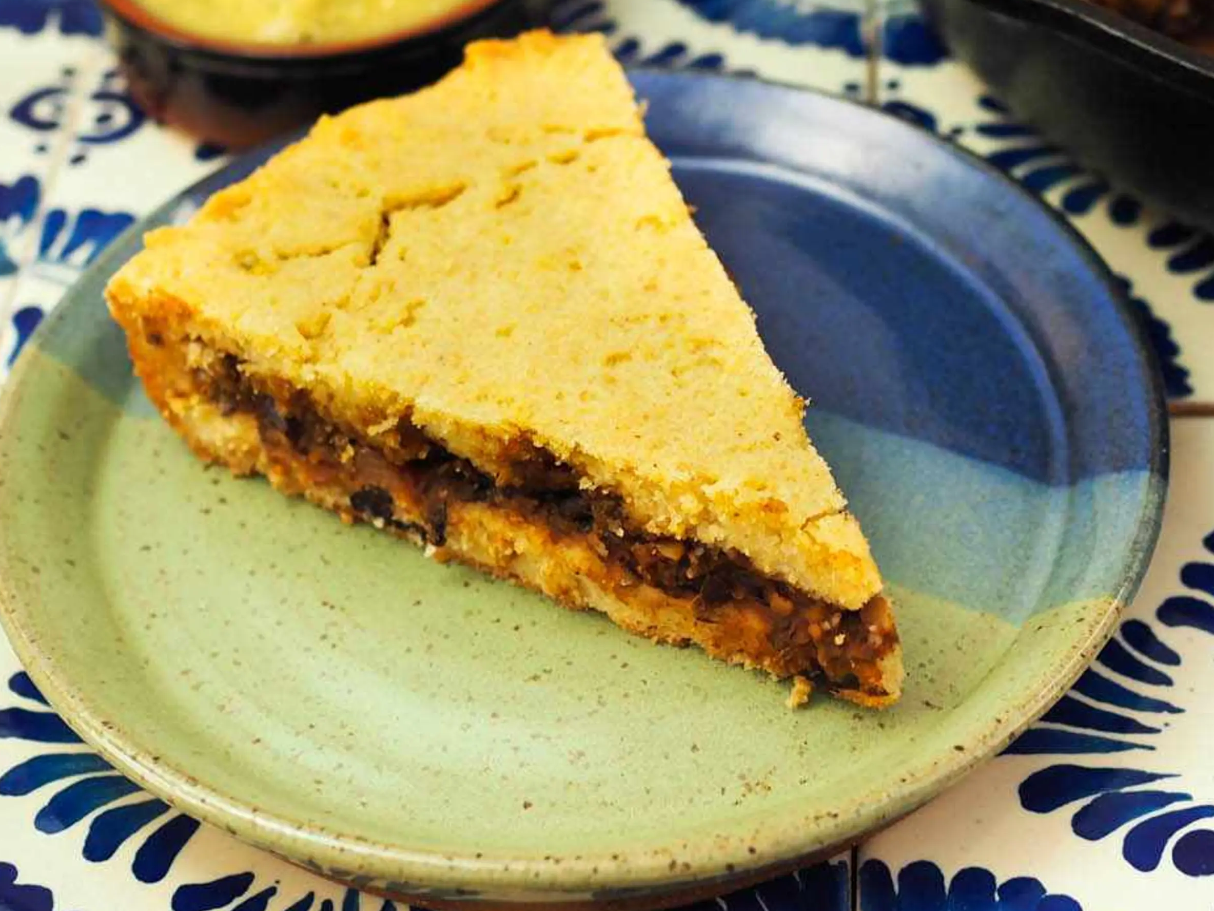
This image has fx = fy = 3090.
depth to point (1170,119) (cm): 53.8
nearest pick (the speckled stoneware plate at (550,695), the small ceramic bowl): speckled stoneware plate
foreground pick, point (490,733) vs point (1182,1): point (490,733)
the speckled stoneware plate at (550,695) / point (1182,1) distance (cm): 20.2
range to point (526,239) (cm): 53.6
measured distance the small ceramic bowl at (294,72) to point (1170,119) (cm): 16.6
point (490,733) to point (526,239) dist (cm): 9.5
